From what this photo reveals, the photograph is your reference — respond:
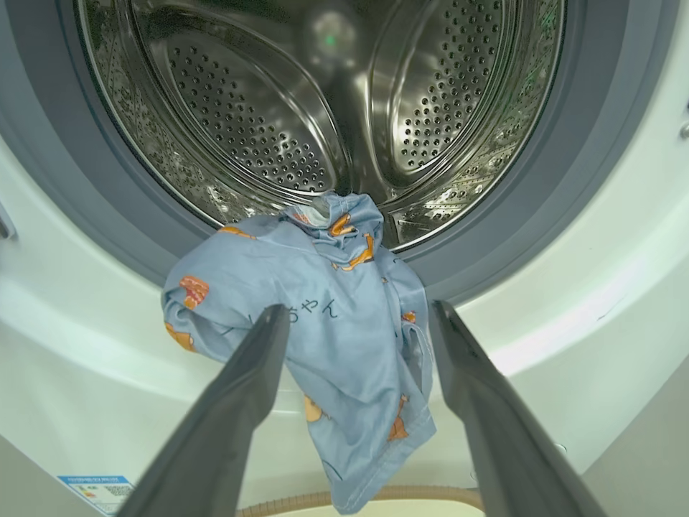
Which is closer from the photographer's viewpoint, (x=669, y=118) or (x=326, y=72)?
(x=669, y=118)

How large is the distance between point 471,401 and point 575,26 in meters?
0.221

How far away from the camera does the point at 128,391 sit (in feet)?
0.810

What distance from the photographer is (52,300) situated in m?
0.219

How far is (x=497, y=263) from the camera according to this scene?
0.709 feet

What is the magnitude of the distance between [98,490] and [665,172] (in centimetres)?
51.5

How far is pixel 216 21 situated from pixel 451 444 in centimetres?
53.2

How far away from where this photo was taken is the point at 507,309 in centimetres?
24.4

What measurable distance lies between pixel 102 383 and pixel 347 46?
16.79 inches

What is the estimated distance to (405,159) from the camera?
1.726 ft

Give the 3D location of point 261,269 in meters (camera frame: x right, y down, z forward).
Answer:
(-0.047, 0.006, 0.201)

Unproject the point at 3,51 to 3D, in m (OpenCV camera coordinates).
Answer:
(-0.141, -0.086, 0.142)

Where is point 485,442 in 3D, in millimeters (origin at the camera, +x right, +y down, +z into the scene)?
(26, 34, 64)

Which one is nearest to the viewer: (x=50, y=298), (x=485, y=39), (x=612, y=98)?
(x=612, y=98)

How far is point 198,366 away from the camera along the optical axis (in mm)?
260

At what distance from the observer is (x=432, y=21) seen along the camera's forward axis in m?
0.425

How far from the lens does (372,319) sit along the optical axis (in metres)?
0.211

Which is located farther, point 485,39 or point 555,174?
point 485,39

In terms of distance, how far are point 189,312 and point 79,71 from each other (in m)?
0.146

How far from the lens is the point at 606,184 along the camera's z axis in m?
0.191

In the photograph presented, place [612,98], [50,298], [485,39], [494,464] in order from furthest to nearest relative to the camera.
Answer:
[485,39]
[50,298]
[612,98]
[494,464]

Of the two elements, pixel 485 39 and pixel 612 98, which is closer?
pixel 612 98

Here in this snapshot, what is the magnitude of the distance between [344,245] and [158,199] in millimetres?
130
